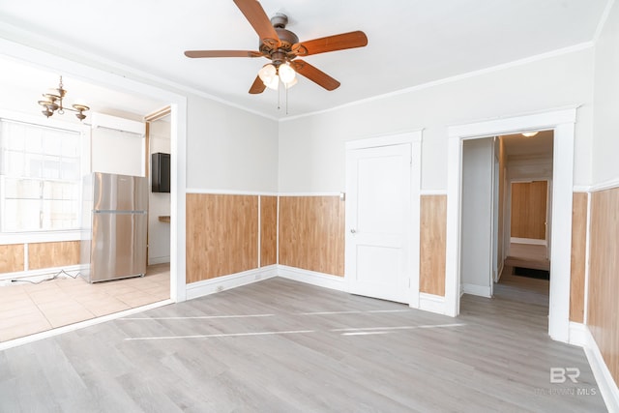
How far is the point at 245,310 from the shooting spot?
334cm

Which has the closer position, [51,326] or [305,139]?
[51,326]

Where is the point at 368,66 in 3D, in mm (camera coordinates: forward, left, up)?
(2975, -638, 1503)

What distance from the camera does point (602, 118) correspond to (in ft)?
7.24

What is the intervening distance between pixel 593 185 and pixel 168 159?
6.26 metres

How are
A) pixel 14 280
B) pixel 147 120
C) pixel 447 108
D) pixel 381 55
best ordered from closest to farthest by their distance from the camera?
pixel 381 55, pixel 447 108, pixel 14 280, pixel 147 120

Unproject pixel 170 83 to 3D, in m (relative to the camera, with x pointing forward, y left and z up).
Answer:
(3.47, 1.73, 1.54)

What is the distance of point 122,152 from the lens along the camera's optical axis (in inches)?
206

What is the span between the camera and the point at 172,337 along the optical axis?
2666 mm

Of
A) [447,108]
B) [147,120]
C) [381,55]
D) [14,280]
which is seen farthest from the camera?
[147,120]

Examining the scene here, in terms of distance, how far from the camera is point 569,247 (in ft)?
8.56

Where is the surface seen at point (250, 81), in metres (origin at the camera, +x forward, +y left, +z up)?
(3.40, 0.72, 1.53)

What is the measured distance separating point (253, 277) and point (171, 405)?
2772 mm

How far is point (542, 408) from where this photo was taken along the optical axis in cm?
176

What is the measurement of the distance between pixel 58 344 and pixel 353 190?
3.59 metres

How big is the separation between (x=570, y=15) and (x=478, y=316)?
9.75 feet

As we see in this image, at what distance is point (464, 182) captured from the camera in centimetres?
420

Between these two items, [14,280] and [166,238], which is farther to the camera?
[166,238]

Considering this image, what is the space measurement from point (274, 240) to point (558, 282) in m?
3.77

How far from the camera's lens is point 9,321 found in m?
2.87

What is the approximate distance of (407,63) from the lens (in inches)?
115

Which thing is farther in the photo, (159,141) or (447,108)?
(159,141)

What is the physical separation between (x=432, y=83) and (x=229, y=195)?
3126 millimetres
